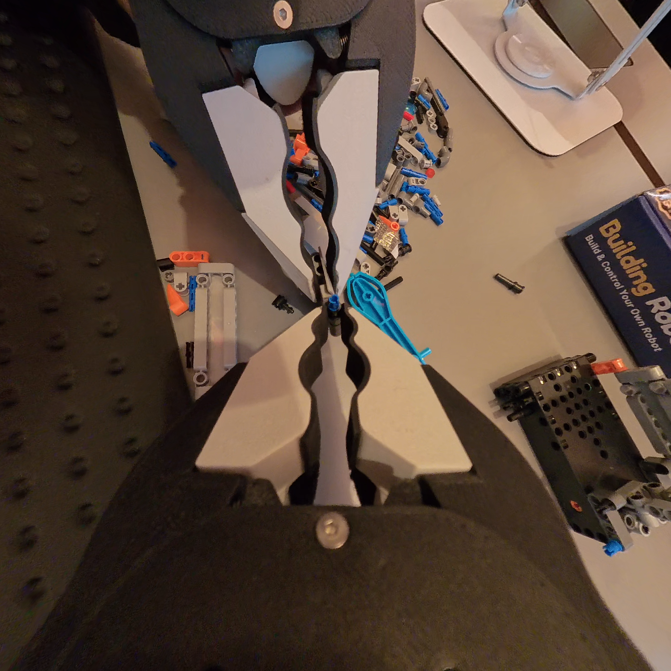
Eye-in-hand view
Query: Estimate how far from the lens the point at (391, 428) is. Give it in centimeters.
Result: ~7.2 centimeters
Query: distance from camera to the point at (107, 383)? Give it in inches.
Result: ~5.8 inches
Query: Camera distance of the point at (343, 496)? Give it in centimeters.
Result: ~17.2 centimeters
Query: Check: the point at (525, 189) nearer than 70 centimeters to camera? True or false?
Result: true
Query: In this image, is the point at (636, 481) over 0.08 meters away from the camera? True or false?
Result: true
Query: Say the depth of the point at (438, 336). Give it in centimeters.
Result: ~21.4 centimeters
